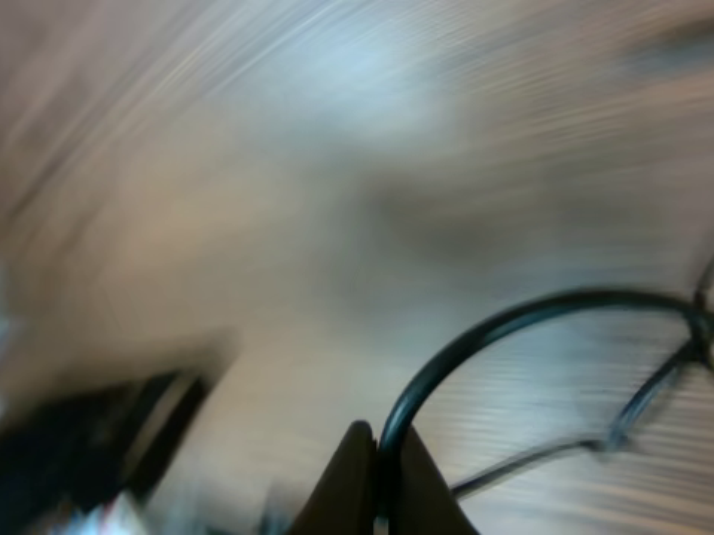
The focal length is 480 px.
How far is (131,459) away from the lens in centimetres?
21.3

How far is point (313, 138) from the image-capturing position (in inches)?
13.20

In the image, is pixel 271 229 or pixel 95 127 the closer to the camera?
pixel 271 229

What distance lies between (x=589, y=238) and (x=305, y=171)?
20.0cm

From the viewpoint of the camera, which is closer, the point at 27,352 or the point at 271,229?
the point at 271,229

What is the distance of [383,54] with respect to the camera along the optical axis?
273 millimetres

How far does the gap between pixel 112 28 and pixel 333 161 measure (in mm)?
253

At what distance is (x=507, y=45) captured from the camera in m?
0.229

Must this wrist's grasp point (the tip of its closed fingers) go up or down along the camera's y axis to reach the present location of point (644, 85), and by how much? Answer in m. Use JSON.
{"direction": "up", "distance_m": 0.114}

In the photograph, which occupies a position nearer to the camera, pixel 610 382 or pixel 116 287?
pixel 610 382

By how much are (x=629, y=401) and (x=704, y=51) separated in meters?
0.188

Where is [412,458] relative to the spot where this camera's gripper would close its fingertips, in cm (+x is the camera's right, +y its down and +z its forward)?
(0.3, -0.5, -2.1)

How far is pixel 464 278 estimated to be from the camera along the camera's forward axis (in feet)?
1.005

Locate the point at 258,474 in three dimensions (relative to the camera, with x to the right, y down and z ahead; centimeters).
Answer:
(-13.5, 28.6, 67.3)

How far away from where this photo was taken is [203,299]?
54.2 cm

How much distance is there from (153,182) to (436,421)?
0.357m

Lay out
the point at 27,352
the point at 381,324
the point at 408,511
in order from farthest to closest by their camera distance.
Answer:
the point at 27,352, the point at 381,324, the point at 408,511

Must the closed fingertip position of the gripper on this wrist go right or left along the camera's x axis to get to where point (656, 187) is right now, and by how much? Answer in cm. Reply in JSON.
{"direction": "right", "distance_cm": 13.4}

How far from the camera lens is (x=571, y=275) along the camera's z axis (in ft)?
0.852

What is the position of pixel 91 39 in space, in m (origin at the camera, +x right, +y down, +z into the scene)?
(-0.242, -0.209, 0.451)

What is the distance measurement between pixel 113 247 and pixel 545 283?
0.547m

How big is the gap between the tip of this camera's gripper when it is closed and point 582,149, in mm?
193

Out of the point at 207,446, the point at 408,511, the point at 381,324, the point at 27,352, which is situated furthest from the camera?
the point at 27,352

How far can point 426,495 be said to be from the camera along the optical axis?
0.063 m

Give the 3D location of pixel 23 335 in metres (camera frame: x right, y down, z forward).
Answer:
(-0.540, 0.110, 0.809)

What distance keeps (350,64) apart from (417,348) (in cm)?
20.3

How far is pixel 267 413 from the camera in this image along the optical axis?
0.570m
